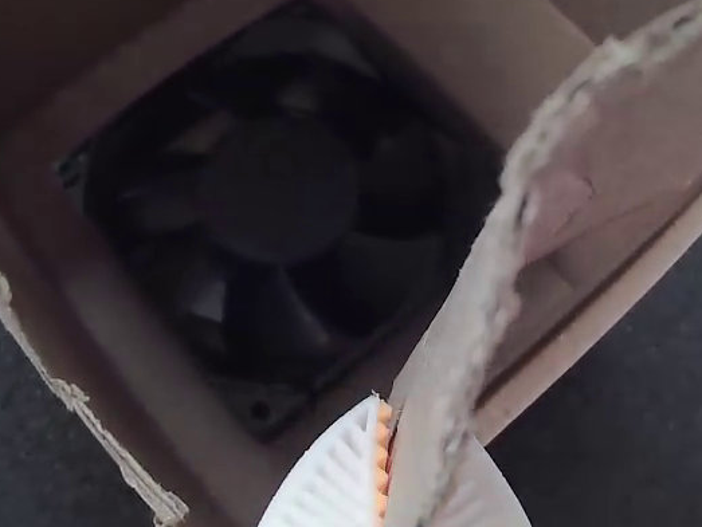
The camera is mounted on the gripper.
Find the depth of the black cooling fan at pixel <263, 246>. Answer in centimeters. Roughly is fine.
approx. 20 centimeters

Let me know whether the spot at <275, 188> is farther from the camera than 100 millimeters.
yep

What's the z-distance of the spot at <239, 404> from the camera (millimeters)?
approx. 193 millimeters

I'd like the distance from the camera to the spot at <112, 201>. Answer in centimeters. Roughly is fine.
approx. 20 centimeters

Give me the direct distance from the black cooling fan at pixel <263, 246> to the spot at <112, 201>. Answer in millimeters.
approx. 48 millimeters

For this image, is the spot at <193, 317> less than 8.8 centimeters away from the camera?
nope

